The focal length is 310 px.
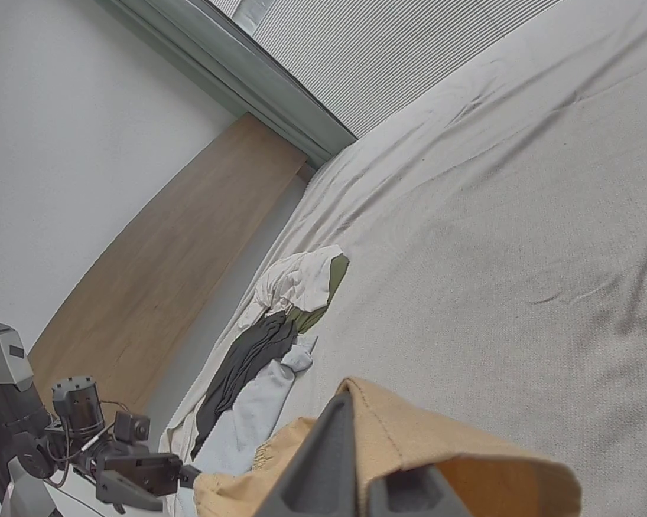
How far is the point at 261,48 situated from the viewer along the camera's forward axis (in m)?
1.26

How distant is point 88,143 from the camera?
1.01m

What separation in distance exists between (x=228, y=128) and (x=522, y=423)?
1.49 metres

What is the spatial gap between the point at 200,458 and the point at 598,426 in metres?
0.61

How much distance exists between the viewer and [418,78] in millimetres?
1082

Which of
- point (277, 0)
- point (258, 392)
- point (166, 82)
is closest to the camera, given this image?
point (258, 392)

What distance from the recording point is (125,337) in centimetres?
89.6

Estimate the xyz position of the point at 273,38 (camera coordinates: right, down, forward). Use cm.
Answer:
(-25.4, -99.8, 120.0)

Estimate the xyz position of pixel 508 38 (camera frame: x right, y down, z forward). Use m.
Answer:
(0.555, -0.674, 0.691)

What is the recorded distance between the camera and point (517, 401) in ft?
0.67

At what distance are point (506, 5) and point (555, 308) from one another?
3.717 ft

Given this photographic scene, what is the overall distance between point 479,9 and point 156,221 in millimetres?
1401

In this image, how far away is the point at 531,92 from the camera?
421mm

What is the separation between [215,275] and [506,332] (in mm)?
1035

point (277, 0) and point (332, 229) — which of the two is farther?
point (277, 0)

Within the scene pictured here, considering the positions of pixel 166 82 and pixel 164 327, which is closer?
pixel 164 327

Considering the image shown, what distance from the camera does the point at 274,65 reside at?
125.8 cm

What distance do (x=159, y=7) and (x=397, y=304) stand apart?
5.231ft

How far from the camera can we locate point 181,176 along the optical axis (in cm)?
115.7

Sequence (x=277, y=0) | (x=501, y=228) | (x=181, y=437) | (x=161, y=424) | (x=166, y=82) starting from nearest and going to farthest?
(x=501, y=228)
(x=181, y=437)
(x=161, y=424)
(x=277, y=0)
(x=166, y=82)

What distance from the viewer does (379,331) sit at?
1.336ft

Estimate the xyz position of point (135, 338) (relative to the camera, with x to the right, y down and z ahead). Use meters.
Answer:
(-0.611, 0.264, 0.911)

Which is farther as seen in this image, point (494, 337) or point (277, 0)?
point (277, 0)
